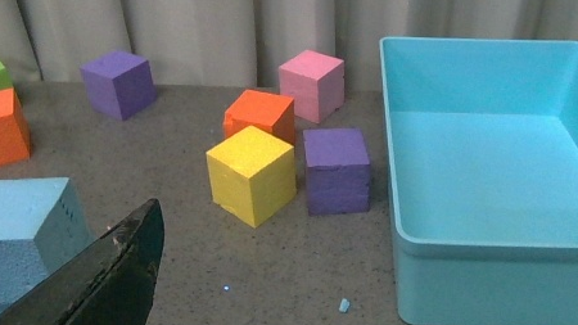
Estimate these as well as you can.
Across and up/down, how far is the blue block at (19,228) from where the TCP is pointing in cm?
Translate 19.8 centimetres to the left and 16.0 centimetres down.
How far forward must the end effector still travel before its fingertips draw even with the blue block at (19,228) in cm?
Still 15.8 centimetres.
